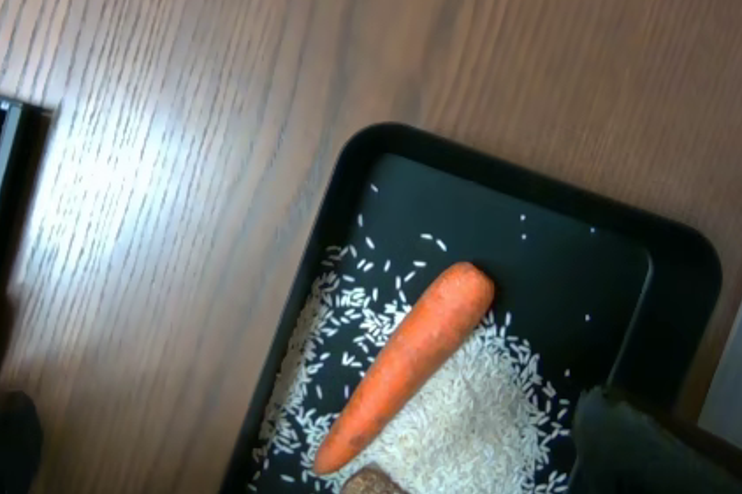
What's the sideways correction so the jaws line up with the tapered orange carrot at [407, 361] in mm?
Something like 49 millimetres right.
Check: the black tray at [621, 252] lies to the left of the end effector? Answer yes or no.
no
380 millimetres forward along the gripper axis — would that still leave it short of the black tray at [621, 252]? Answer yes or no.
no
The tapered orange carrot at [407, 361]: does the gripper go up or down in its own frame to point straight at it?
It's down in the gripper's frame.
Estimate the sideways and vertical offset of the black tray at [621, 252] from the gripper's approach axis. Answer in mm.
You'd move 165 millimetres right and 75 millimetres down.
